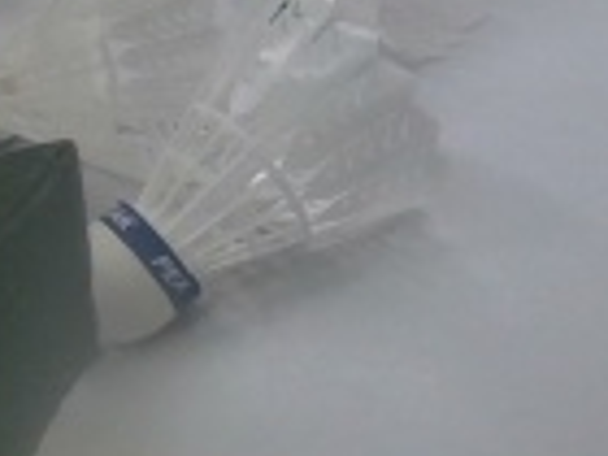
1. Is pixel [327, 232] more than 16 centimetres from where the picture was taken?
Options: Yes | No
Yes
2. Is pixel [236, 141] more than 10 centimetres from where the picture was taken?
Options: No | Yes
Yes
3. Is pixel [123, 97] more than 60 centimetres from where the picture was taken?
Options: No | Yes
No
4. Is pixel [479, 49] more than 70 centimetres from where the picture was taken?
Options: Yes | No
No
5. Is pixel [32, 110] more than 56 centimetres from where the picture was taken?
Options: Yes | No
No
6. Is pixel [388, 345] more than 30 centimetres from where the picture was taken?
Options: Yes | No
No
